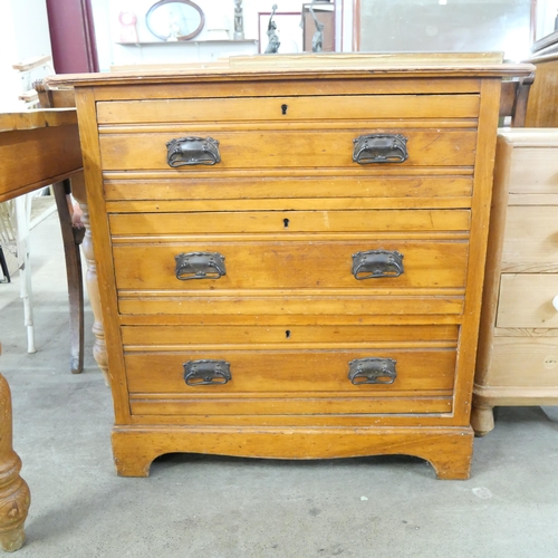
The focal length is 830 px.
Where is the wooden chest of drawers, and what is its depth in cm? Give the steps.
Location: (292, 252)
Endpoints: (212, 450), (373, 58)
Size in the image = sqrt((373 - 212)^2 + (450 - 58)^2) = 424 px
Real size: about 87.2 cm
Depth = focal length * real size / size in the image = 830 * 87.2 / 424 = 170.7 cm
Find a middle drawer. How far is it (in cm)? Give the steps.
Location: (290, 263)
Endpoints: (116, 267), (464, 263)
Size in the image = sqrt((464 - 116)^2 + (267 - 263)^2) = 348 px
Real size: about 72.0 cm
Depth = focal length * real size / size in the image = 830 * 72.0 / 348 = 171.7 cm
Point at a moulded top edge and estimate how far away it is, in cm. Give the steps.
Location: (308, 69)
Endpoints: (47, 79), (532, 66)
Size in the image = sqrt((532 - 47)^2 + (79 - 66)^2) = 485 px
Real size: about 93.5 cm
Depth = focal length * real size / size in the image = 830 * 93.5 / 485 = 160.0 cm
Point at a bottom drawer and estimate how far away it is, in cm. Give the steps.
Location: (290, 382)
Endpoints: (127, 382), (453, 379)
Size in the image = sqrt((453 - 127)^2 + (382 - 379)^2) = 326 px
Real size: about 71.0 cm
Depth = focal length * real size / size in the image = 830 * 71.0 / 326 = 180.8 cm
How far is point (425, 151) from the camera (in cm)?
164.2
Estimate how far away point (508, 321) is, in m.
1.90
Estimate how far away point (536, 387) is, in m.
1.94
